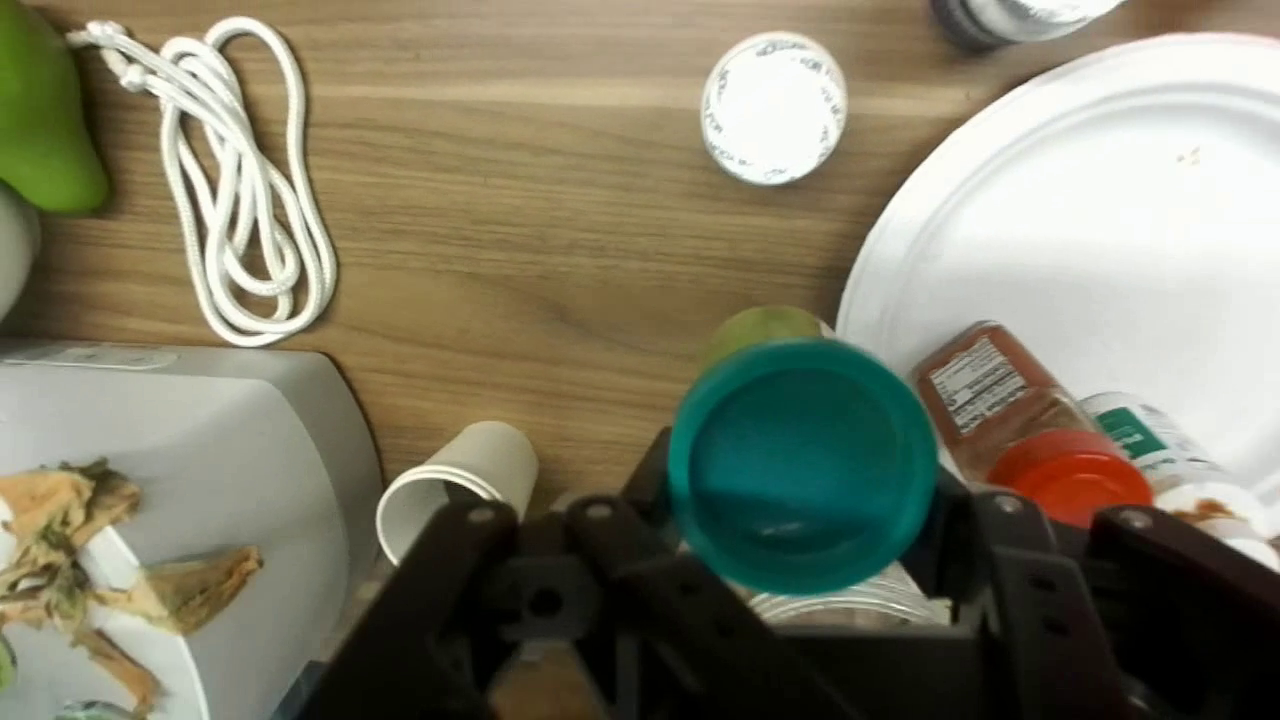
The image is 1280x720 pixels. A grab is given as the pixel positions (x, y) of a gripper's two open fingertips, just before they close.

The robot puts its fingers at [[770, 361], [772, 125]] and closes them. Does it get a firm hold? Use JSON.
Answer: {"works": false, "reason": "finger_hits_object"}

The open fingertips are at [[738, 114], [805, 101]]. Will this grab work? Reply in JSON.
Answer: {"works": false, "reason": "too_narrow"}

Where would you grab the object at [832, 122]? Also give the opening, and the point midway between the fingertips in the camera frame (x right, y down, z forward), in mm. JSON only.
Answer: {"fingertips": [[680, 119], [867, 96]], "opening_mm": 60, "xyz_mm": [42, -84, 239]}

